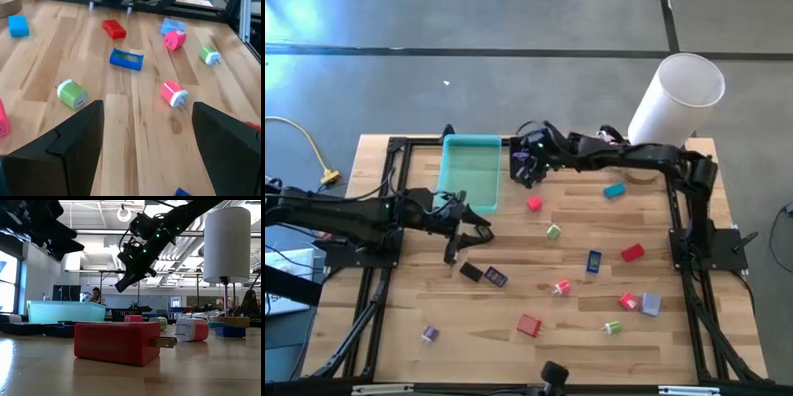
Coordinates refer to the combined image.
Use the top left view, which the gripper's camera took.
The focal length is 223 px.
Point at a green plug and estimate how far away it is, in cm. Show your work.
Pixel: (71, 93)
Edge pixels: (65, 103), (80, 85)
Apparent span = √((80 - 65)² + (103 - 85)²) = 23 px
Actual span ≈ 3.4 cm
Depth = focal length · actual span / apparent span = 223 · 3.4 / 23 = 33.0 cm
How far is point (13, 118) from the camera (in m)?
0.305
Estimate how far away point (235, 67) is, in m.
0.498
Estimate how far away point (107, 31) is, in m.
0.523
